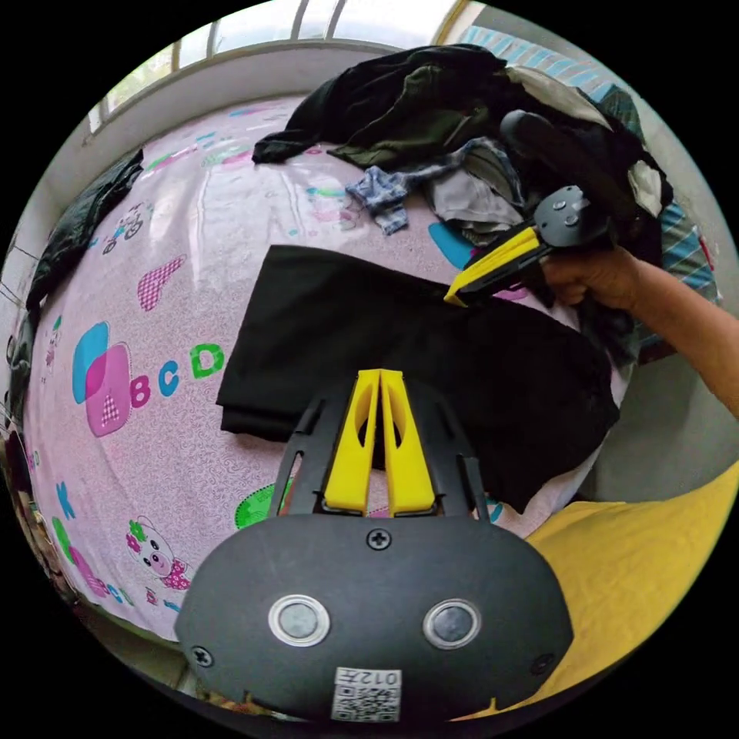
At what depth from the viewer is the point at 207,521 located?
0.196 metres

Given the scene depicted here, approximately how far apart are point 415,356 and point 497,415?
157 millimetres

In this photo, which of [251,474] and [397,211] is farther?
[397,211]

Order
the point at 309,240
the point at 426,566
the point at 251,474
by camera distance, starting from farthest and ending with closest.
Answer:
the point at 309,240, the point at 251,474, the point at 426,566

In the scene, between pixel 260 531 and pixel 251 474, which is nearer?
pixel 260 531

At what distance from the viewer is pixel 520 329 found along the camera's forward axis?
0.355 m

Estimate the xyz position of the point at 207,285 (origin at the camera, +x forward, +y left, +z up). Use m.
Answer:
(0.275, 0.267, 0.144)

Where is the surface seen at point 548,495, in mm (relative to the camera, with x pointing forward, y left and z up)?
(307, -359, -245)

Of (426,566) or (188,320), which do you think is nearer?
(426,566)

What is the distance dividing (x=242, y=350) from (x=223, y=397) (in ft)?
0.207

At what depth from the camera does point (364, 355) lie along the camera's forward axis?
27.8cm

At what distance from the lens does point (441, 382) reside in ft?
0.957

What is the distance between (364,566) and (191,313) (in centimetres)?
38.2

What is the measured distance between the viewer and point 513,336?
34.9cm

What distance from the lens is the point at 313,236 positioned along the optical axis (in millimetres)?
339

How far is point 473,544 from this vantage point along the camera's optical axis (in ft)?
0.143

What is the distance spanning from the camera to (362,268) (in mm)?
288

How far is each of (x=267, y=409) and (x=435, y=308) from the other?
27.5 cm

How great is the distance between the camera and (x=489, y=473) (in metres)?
0.278

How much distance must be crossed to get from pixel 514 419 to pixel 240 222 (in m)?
0.619

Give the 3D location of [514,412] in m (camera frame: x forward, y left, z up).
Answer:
(0.313, -0.239, -0.063)

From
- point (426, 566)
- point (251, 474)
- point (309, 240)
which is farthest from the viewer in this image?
point (309, 240)

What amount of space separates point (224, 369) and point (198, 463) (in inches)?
5.17
